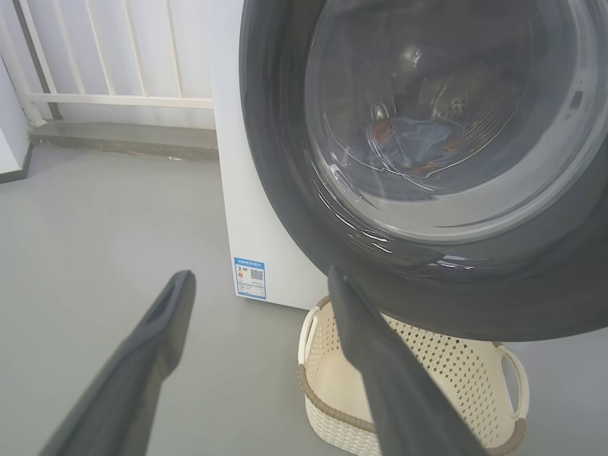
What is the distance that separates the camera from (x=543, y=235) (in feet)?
1.397

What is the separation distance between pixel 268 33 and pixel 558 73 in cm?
35.6

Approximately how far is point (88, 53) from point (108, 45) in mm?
112

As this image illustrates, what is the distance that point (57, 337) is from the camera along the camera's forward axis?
0.558 metres

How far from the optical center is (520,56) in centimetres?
40.5

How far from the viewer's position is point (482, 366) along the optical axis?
504 mm

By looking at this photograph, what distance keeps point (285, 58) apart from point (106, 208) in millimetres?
851

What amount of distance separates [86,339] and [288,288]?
0.433 m

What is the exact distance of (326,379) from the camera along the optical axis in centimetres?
57.0

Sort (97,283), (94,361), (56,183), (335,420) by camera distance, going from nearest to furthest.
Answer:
1. (335,420)
2. (94,361)
3. (97,283)
4. (56,183)

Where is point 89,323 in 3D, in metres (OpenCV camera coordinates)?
(-0.458, 0.206, 0.598)

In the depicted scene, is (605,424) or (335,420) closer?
(335,420)

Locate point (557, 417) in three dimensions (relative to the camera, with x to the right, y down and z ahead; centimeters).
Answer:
(45.5, 34.0, 55.8)

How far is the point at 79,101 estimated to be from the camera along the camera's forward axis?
49.88 inches

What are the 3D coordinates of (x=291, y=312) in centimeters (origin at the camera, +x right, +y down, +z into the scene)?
(-3.1, 19.9, 71.5)

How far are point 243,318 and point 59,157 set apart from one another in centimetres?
124.3

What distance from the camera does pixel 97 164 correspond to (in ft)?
3.949

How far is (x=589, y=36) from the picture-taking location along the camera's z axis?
365 millimetres

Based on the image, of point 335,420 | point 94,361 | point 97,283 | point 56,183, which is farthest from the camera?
point 56,183

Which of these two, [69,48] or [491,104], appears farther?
[69,48]

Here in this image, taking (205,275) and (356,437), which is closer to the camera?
(356,437)

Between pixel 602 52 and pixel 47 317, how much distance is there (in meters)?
0.999

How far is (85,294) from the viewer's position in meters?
0.662
